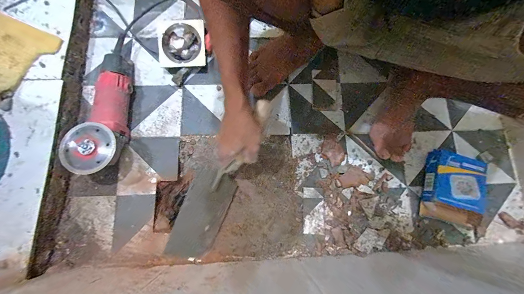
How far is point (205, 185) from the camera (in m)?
0.427
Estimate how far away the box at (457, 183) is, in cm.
48.1
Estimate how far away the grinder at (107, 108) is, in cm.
47.3
